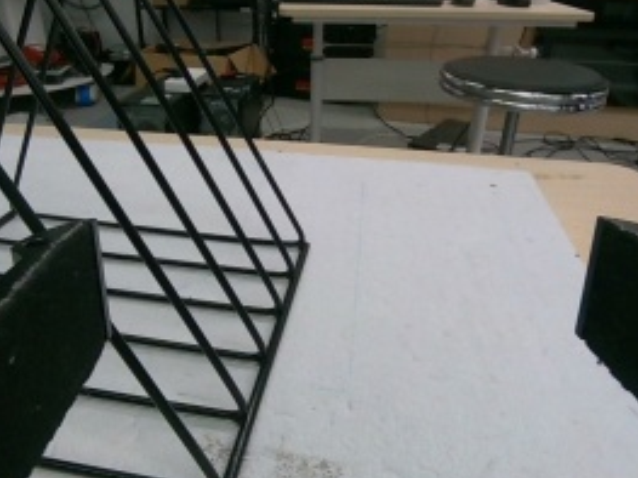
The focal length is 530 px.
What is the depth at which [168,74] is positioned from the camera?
5.829 ft

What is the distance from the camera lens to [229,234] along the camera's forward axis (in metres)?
0.318

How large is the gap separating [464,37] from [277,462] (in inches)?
96.04

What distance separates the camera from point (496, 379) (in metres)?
0.222

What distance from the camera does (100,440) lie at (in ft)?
0.609

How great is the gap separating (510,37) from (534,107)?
1.381 meters

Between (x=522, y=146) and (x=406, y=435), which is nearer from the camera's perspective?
(x=406, y=435)

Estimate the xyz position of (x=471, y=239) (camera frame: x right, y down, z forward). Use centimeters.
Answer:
(9.1, 0.0, 32.3)

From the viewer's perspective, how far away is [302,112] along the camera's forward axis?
2.704 m

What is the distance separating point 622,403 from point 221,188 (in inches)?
10.44

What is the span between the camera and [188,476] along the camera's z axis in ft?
0.578

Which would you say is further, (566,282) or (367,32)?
(367,32)

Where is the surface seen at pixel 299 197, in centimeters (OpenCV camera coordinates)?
(-1.4, -2.9, 36.2)

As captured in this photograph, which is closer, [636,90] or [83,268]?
[83,268]

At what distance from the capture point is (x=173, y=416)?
153mm

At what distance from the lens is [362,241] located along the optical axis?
1.037ft

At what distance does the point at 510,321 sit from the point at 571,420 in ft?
0.191
